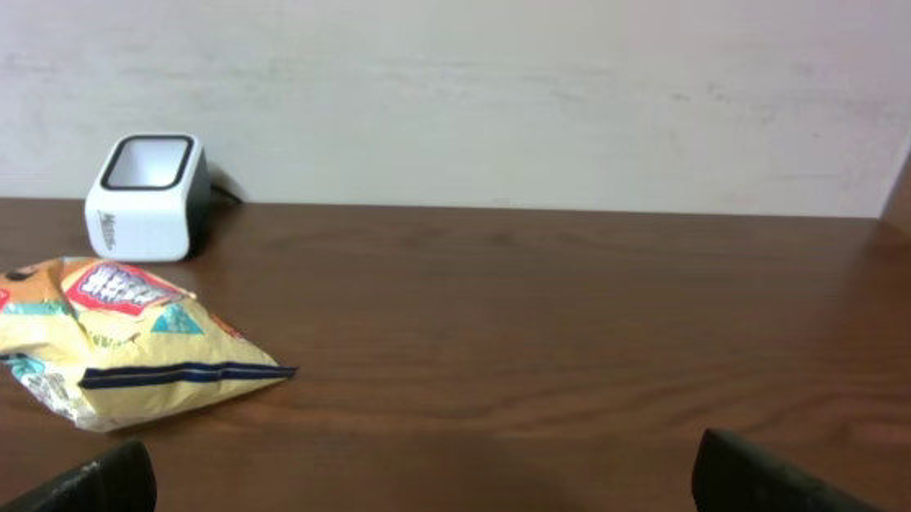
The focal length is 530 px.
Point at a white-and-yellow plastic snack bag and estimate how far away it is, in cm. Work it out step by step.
Location: (108, 341)
Edge pixels: (51, 407), (149, 274)
Apparent size = sqrt((149 - 51)^2 + (407 - 274)^2) = 165 px
Real size ≈ 9.7 cm
Depth = focal length * real size / apparent size = 530 * 9.7 / 165 = 31.2 cm
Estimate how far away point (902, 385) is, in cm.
36.5
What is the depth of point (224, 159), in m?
0.59
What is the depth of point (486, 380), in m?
0.36
